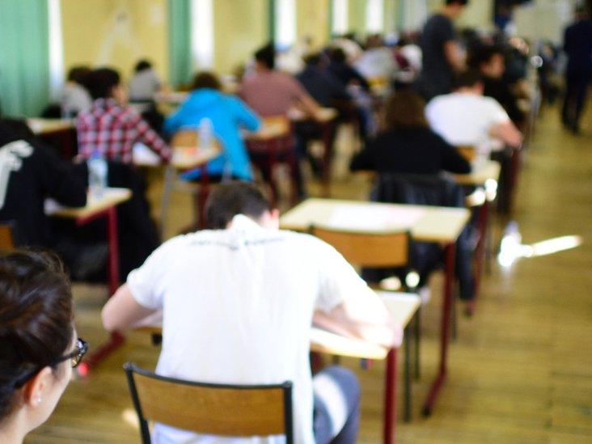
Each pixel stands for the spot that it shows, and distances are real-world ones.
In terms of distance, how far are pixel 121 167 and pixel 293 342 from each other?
2948mm

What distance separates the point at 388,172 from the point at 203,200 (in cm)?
197

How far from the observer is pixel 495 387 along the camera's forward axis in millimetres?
3572

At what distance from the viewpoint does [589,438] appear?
312 cm

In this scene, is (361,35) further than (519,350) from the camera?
Yes

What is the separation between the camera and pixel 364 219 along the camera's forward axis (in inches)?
139

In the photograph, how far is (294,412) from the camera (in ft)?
6.40

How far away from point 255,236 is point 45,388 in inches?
36.0

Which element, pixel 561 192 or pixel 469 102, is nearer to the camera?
pixel 469 102

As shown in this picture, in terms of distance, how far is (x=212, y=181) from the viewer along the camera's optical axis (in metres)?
5.95

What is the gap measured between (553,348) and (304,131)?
4190 mm

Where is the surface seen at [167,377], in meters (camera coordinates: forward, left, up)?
(1.83, 0.29, -0.35)

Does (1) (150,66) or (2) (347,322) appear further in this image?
(1) (150,66)

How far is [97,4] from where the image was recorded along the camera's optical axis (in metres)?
8.16

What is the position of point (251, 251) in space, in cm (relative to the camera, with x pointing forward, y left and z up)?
(200, 11, -7)

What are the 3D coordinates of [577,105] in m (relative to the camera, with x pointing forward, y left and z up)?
(11.23, -3.92, 1.62)

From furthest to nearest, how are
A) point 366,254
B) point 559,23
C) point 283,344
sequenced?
point 559,23 > point 366,254 > point 283,344

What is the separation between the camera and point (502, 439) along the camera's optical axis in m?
3.13

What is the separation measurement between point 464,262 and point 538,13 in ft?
27.3

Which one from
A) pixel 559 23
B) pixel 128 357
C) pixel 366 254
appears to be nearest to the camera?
pixel 366 254

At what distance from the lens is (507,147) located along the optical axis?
5.88 meters

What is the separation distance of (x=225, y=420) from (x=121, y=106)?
3326mm

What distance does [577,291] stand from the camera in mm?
4829
